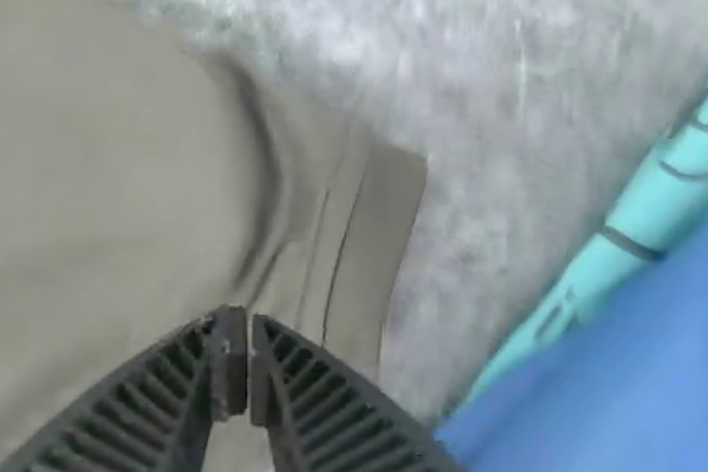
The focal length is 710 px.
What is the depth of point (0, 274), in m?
0.158
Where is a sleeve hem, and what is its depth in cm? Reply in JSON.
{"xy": [362, 232], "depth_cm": 20.2}
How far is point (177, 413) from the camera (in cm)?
9.1
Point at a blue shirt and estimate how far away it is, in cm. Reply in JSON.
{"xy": [661, 452], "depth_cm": 18.3}
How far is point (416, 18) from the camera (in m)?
0.191
